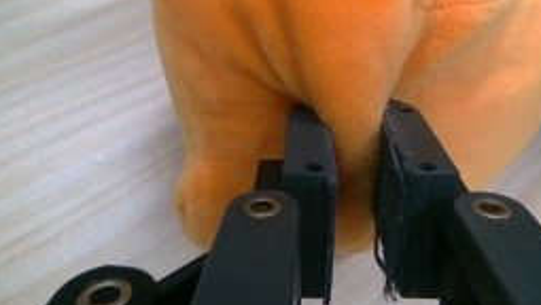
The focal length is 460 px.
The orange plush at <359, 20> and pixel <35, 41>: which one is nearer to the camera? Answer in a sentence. Between the orange plush at <359, 20> and pixel <35, 41>, the lens is nearest to the orange plush at <359, 20>.
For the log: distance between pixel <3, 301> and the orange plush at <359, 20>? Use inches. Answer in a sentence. Between pixel <3, 301> and the orange plush at <359, 20>, the distance is 4.8 inches.
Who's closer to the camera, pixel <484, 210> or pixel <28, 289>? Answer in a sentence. In the depth comparison of pixel <484, 210> and pixel <28, 289>, the closer one is pixel <484, 210>.
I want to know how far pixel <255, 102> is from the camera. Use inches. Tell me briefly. The camera is separated from pixel <255, 102> by 3.9 inches.
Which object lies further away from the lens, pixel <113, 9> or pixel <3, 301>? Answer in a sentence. Out of pixel <113, 9> and pixel <3, 301>, the one further from the camera is pixel <113, 9>.
